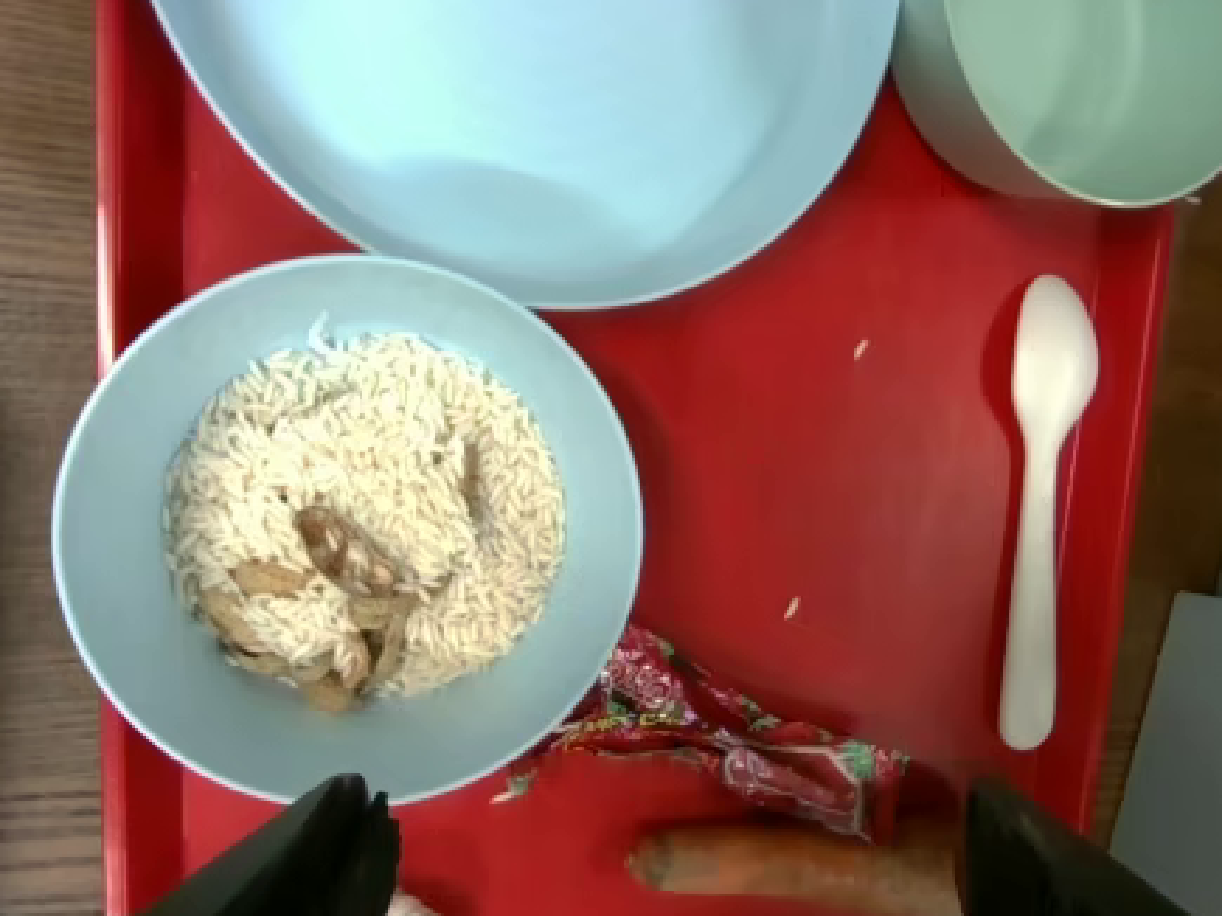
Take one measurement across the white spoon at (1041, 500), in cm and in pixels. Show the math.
Actual size: about 15.7 cm
Opposite edges: (1017, 749), (1064, 282)
Apparent size = sqrt((1064 - 1017)^2 + (749 - 282)^2) = 469 px
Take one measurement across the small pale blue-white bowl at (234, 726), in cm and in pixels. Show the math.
Actual size: about 11.8 cm
Opposite edges: (54, 529), (641, 529)
Apparent size = 641 - 54 = 587 px
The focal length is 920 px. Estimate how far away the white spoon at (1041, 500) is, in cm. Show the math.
Distance from the camera = focal length * actual size / apparent size = 920 * 15.7 / 469 = 30.8 cm
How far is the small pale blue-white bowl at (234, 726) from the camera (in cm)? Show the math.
Distance from the camera = focal length * actual size / apparent size = 920 * 11.8 / 587 = 18.5 cm
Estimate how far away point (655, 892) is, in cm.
28.0
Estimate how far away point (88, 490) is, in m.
0.181
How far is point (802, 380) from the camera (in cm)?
27.2
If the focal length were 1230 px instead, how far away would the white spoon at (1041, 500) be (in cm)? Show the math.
Distance from the camera = focal length * actual size / apparent size = 1230 * 15.7 / 469 = 41.2 cm
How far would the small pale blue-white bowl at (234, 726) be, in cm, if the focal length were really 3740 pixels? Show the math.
Distance from the camera = focal length * actual size / apparent size = 3740 * 11.8 / 587 = 75.2 cm
